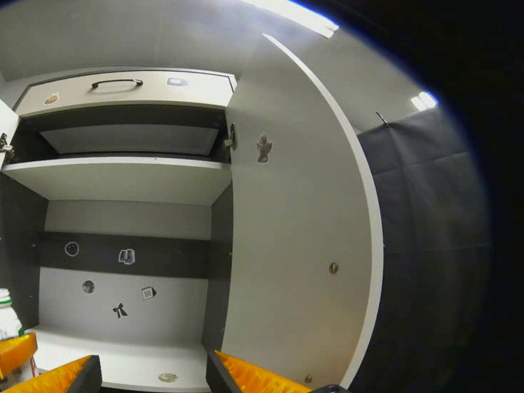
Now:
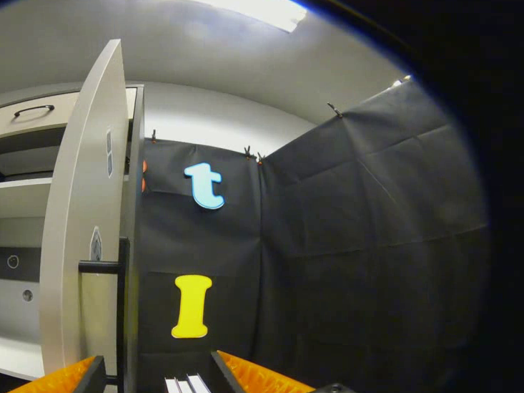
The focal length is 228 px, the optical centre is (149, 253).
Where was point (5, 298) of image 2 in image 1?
[59, 289]
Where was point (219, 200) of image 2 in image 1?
hidden
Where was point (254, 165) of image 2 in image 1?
hidden
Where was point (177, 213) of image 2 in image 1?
hidden
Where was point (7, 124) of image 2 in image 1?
[82, 94]
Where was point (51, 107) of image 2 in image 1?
[138, 82]
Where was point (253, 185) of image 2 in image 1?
hidden
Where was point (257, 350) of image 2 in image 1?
hidden
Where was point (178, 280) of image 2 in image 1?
hidden
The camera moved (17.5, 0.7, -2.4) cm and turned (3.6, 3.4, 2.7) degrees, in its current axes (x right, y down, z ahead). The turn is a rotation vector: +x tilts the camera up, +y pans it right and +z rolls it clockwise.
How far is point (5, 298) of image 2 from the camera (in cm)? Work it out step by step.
In image 1: (59, 289)
Lens distortion: too large to triangulate
Depth by eye ≈ 60.5 cm
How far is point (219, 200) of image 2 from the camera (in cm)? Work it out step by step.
In image 1: hidden, so can't triangulate
Depth by eye ≈ 103.1 cm
